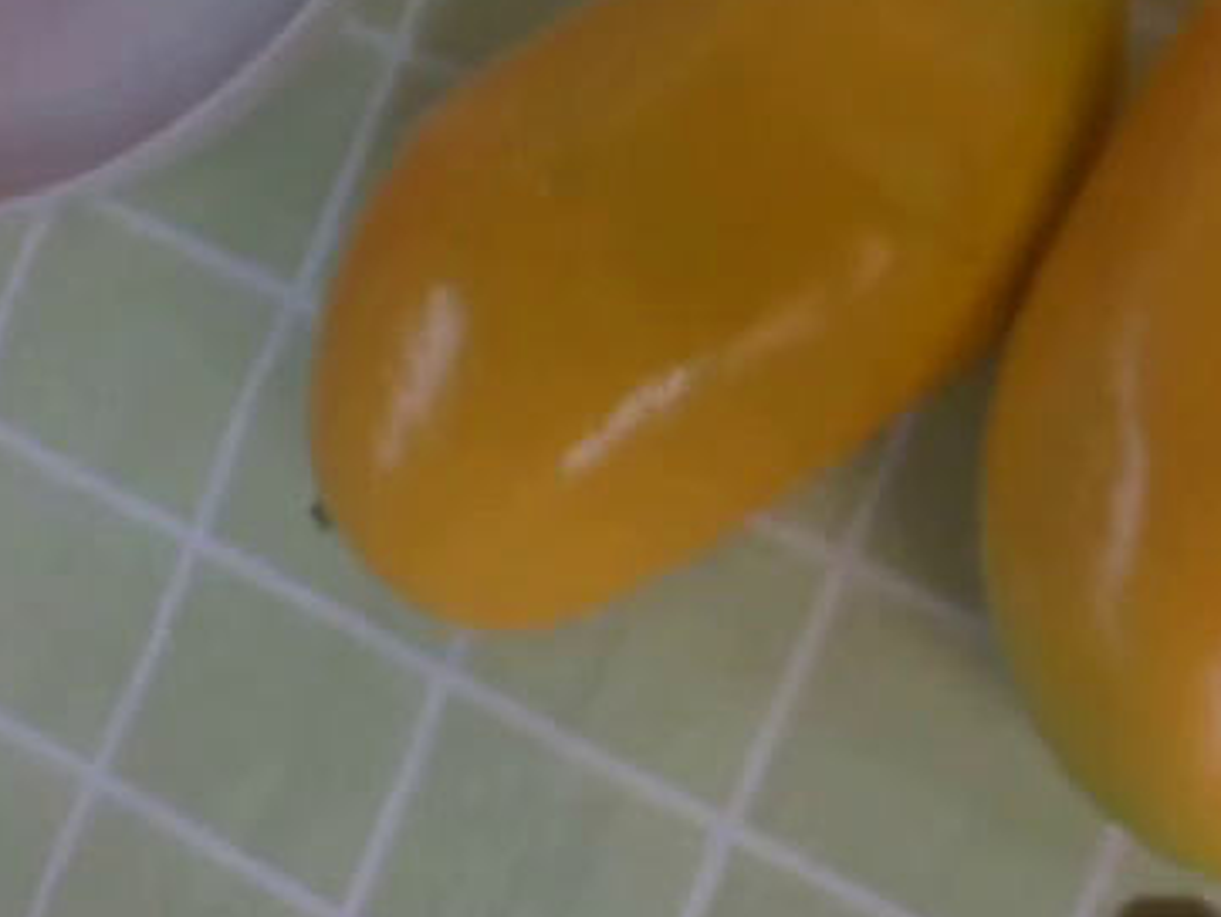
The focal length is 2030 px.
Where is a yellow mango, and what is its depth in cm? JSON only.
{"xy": [735, 208], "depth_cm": 23.5}
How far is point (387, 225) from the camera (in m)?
0.251
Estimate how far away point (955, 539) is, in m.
0.271
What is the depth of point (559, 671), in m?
0.288
